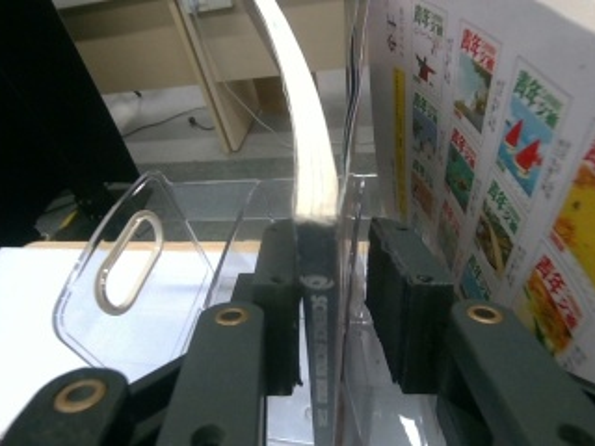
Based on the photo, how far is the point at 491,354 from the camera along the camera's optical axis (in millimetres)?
60

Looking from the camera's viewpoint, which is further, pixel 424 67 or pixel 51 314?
pixel 51 314

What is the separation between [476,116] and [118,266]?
42.0 centimetres

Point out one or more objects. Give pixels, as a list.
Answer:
- clear rack (138, 270)
- upright magazine (315, 168)

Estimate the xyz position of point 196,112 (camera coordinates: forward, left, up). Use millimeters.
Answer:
(2157, 539, 590)

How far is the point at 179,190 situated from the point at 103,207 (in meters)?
1.430

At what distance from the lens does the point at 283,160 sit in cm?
168.9

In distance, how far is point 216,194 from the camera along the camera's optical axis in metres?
0.318

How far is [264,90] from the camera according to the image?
1921 mm

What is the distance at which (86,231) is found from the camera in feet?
5.053

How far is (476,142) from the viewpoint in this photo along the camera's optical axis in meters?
0.137

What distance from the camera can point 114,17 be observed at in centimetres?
147.6

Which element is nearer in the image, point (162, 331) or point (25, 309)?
point (162, 331)

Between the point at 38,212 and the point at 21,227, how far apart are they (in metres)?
0.090

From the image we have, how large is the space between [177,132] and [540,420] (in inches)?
84.50

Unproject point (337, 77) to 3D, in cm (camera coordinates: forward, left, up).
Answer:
(216.1, -21.5, 78.1)

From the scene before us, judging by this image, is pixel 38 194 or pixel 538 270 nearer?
pixel 538 270

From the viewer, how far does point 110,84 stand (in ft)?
5.558
